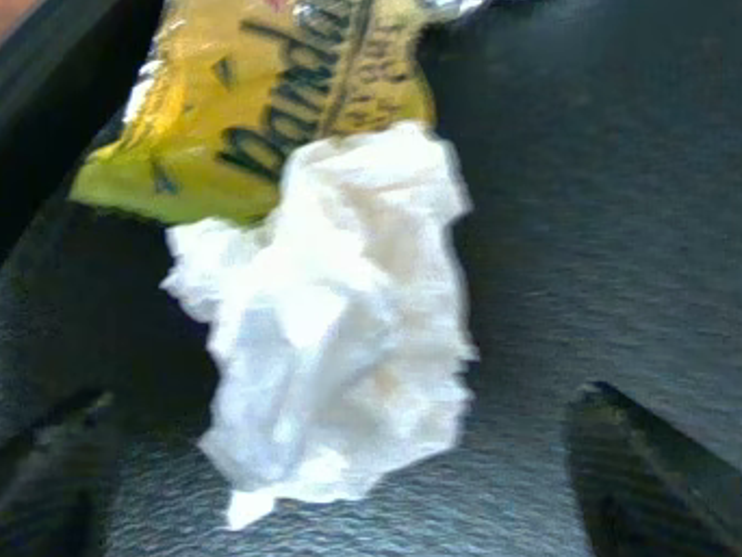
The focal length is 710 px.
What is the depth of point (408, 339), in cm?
10.3
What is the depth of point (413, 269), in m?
0.106
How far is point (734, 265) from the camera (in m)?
0.147
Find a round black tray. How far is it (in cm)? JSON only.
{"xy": [738, 120], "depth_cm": 15.3}
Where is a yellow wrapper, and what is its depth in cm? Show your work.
Pixel: (280, 68)
Opposite edges: (159, 32), (389, 123)
Apparent size = sqrt((389 - 159)**2 + (123 - 32)**2) = 247 px
Physical size ~ 3.9 cm
Depth = focal length * physical size / apparent size = 710 * 3.9 / 247 = 11.2 cm
